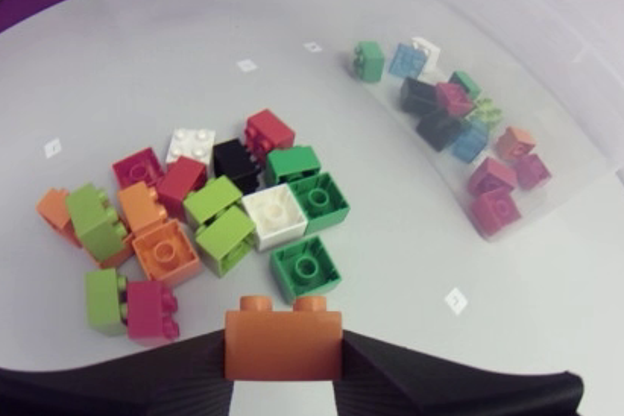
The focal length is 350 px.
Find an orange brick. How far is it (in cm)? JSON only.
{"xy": [283, 339], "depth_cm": 8.8}
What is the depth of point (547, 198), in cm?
17.8
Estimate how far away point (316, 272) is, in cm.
20.0
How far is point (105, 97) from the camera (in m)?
0.270
